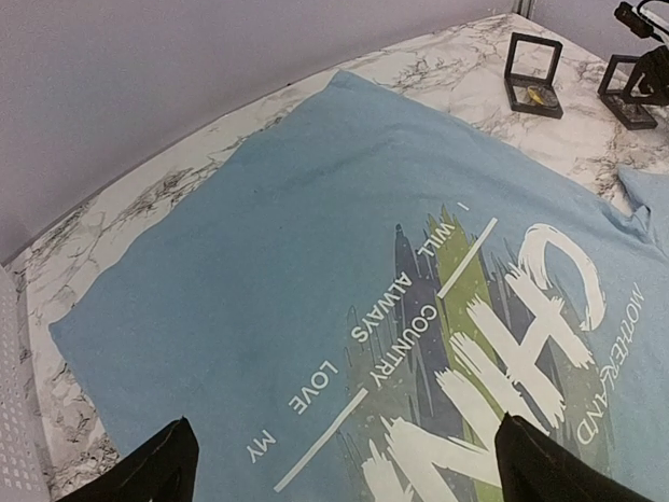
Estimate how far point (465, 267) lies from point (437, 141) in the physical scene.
15.3 cm

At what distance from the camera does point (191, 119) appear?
43.8 cm

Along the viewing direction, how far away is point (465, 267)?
28.4 cm

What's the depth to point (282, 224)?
32.8 cm

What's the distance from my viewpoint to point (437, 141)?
36.4 cm

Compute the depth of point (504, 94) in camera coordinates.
40.7 cm

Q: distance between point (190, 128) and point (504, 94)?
41.7 cm

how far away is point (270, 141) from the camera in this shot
39.1 cm

